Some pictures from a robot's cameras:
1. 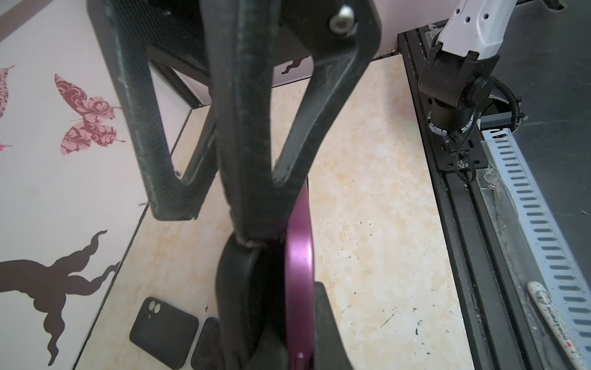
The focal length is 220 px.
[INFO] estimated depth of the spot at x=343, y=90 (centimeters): 7.1
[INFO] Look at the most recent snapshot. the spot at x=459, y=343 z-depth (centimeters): 28.2
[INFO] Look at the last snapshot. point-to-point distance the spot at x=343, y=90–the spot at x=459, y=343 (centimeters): 35.4
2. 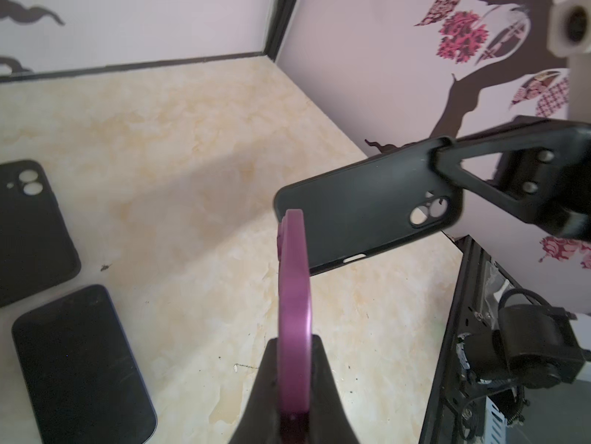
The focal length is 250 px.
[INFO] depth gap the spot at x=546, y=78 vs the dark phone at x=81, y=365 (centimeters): 22.5
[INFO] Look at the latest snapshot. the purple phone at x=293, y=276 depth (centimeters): 6.5
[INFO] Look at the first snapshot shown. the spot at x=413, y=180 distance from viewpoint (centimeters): 39.0
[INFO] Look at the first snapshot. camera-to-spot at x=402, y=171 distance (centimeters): 40.5
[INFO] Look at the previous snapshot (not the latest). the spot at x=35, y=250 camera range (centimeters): 46.6
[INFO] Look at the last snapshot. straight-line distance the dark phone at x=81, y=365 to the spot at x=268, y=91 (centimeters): 56.7
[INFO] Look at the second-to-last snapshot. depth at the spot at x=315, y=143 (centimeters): 6.9
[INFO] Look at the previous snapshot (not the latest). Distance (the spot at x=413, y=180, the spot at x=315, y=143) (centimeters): 38.0
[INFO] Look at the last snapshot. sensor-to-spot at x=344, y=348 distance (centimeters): 35.3
